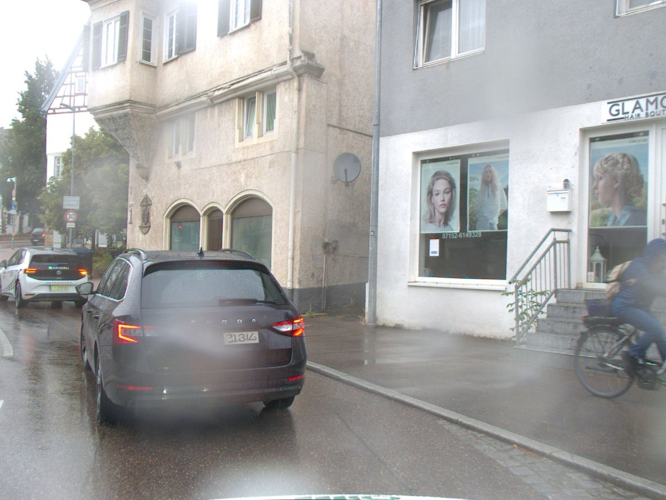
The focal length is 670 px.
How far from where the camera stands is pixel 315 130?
51.7 ft

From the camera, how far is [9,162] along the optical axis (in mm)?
69047

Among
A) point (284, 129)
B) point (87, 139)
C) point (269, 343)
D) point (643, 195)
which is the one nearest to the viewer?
point (269, 343)

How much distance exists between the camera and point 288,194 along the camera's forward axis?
52.3 ft

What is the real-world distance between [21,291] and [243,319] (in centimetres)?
1383

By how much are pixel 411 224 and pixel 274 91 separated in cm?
600

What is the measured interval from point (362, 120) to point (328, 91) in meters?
1.40

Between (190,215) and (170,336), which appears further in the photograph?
(190,215)

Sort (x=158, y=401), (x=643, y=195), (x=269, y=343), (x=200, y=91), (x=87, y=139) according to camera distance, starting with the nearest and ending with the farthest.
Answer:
(x=158, y=401) → (x=269, y=343) → (x=643, y=195) → (x=200, y=91) → (x=87, y=139)

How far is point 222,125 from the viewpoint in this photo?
18382 mm

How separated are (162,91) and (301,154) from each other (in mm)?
7132

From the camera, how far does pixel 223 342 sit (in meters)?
5.08

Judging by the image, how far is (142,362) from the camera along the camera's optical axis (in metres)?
4.92

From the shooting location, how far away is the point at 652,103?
9.66m

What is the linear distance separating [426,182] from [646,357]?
681 centimetres

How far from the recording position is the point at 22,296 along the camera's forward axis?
16.9 m

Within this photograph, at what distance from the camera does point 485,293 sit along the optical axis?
11656 mm

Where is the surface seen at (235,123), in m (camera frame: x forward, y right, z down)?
(17.88, -2.61, -3.22)

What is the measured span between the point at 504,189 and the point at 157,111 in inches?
504

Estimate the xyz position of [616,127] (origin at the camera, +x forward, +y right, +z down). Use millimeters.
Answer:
(10258, 4267, -1758)

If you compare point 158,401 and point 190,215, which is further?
point 190,215

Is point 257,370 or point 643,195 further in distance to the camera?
point 643,195

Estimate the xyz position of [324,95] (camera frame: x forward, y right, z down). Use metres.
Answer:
(15.95, -0.20, -3.49)
